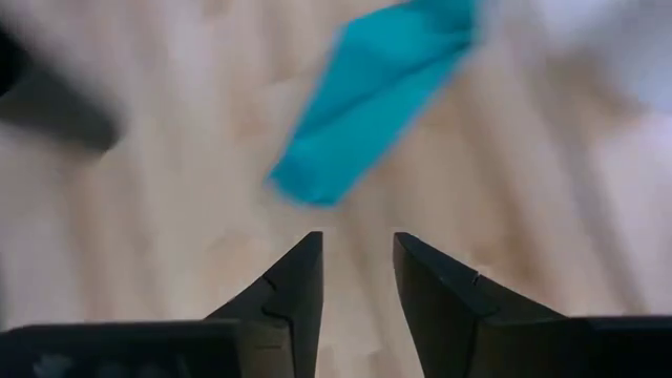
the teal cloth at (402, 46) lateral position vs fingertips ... 6.1cm right.
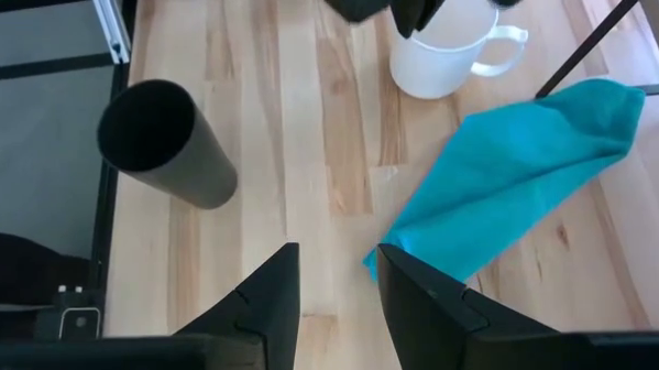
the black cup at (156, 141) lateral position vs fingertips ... 14.9cm left.
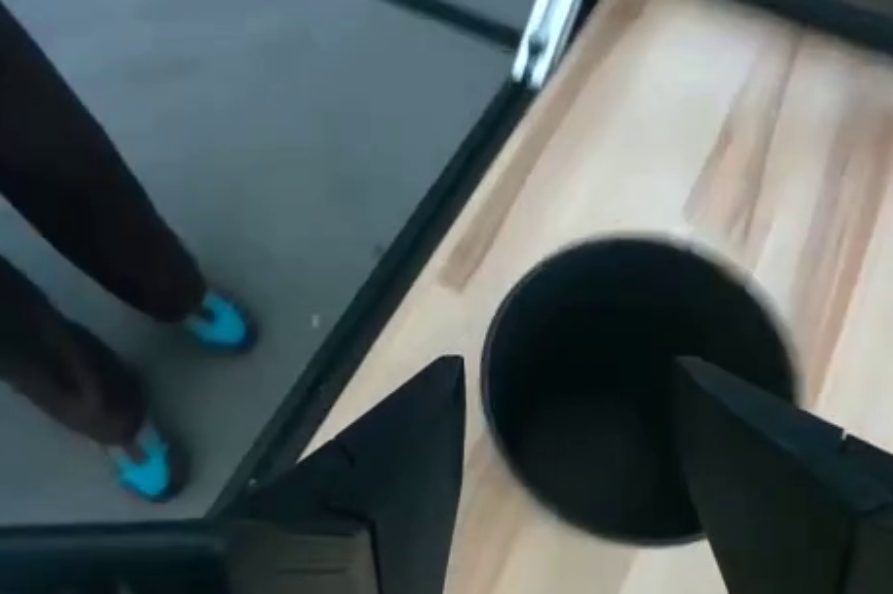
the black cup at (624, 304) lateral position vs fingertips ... 2.1cm right.
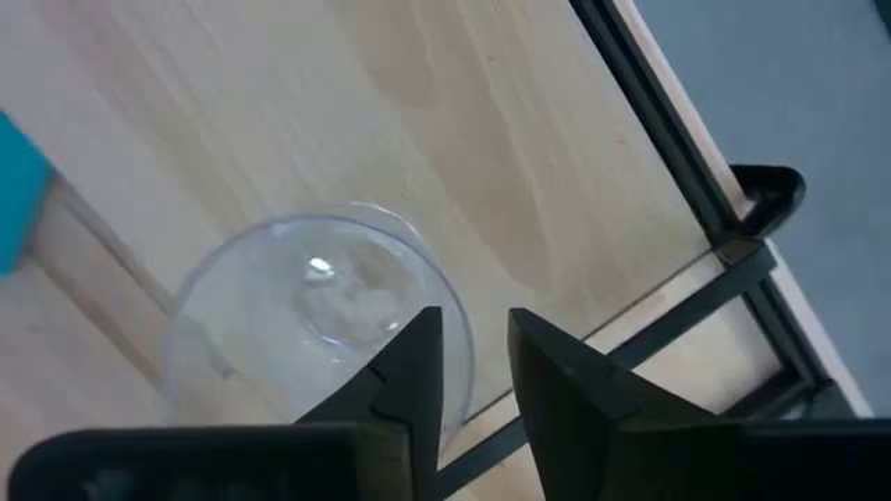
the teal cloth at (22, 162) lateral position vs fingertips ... 28.2cm left.
